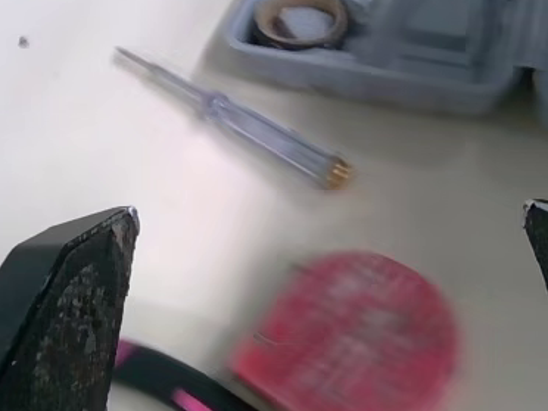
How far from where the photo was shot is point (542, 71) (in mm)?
201

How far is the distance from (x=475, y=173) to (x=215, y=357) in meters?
0.108

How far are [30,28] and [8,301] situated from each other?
24.5 cm

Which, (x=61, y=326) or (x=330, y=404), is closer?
(x=61, y=326)

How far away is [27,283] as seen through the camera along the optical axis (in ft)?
0.223

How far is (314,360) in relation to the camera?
0.163 metres

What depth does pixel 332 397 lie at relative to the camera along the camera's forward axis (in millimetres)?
157

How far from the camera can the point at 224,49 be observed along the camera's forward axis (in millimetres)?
247

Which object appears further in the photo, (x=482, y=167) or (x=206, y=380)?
(x=482, y=167)

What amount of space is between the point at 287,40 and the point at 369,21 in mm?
35

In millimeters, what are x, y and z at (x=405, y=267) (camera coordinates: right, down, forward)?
(39, 18, 174)

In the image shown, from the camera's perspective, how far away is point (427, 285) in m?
0.170

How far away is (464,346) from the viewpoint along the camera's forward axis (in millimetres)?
174

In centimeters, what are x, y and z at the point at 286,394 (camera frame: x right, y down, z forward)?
(0.4, 5.1, 16.0)

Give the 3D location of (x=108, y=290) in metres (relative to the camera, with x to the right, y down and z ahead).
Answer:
(-0.025, 0.013, 0.088)

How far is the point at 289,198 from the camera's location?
0.208 metres

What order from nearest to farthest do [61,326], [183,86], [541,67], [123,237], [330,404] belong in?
[61,326], [123,237], [330,404], [541,67], [183,86]

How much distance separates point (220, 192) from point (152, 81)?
0.215 feet

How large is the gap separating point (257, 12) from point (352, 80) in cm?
5.3

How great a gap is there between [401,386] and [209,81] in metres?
0.143

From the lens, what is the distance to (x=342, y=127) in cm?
22.0

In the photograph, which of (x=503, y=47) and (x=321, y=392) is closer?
(x=321, y=392)

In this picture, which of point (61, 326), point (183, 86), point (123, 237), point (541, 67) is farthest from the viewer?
point (183, 86)
